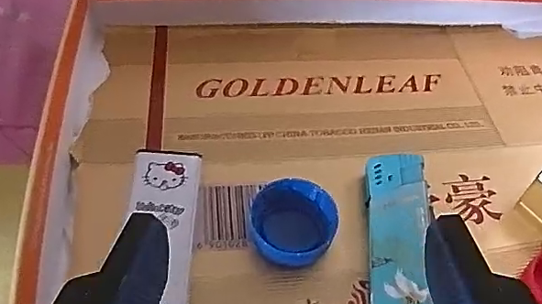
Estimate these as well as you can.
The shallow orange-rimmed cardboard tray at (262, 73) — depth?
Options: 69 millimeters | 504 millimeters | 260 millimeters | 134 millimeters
260 millimeters
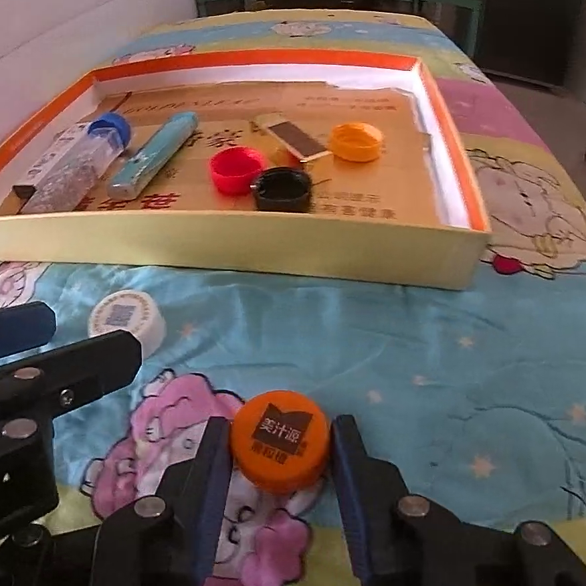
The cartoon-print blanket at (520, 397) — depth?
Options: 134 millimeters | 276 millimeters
134 millimeters
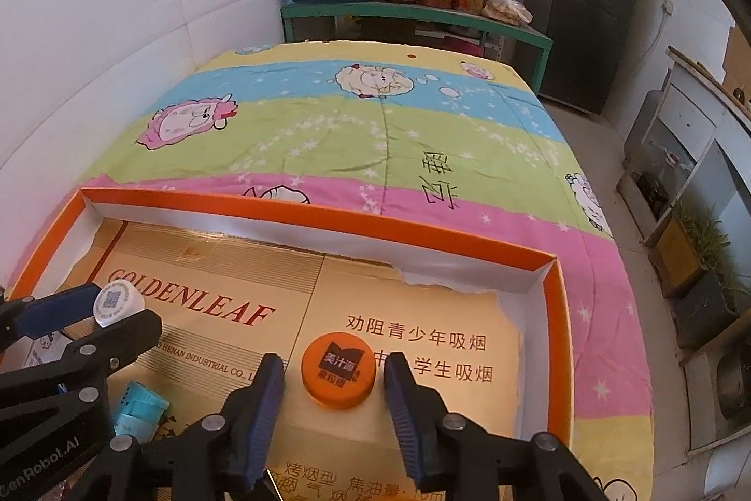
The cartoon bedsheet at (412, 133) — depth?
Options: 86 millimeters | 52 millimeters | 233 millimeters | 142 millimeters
233 millimeters
